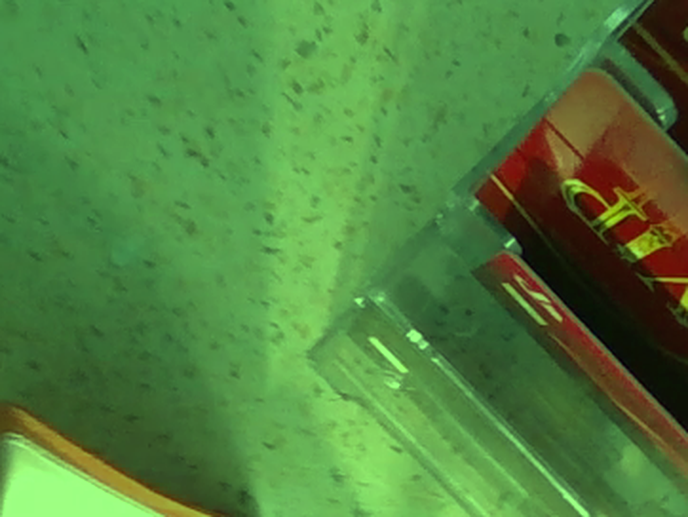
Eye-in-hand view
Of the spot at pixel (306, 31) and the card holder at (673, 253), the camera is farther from the spot at pixel (306, 31).
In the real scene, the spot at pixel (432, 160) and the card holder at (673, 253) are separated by 3.7 inches, point to point.
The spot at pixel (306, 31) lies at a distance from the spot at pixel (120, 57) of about 1.9 inches.
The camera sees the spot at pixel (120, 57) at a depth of 7.9 inches.
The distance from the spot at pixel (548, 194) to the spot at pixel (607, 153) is 0.7 inches.
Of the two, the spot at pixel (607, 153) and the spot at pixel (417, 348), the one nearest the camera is the spot at pixel (607, 153).
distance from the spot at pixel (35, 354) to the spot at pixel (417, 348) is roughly 4.1 inches
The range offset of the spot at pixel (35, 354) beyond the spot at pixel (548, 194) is 3.9 inches.
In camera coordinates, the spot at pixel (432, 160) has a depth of 7.4 inches.
